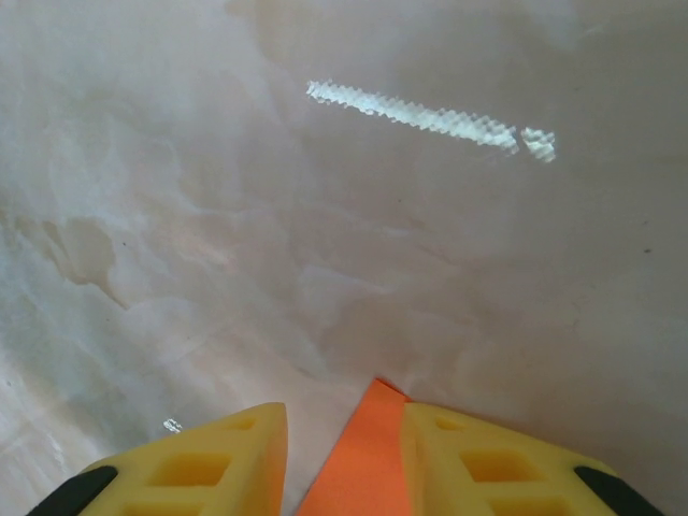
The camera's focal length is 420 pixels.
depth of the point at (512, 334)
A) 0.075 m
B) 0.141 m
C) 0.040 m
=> A
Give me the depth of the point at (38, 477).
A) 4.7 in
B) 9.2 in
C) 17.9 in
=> B
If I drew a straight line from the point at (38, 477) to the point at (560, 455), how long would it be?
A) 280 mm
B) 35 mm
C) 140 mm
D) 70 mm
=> A
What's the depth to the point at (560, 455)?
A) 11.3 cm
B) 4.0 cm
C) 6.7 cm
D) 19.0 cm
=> C
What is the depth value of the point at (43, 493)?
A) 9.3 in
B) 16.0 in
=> A
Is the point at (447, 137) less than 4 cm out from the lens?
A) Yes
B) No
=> B
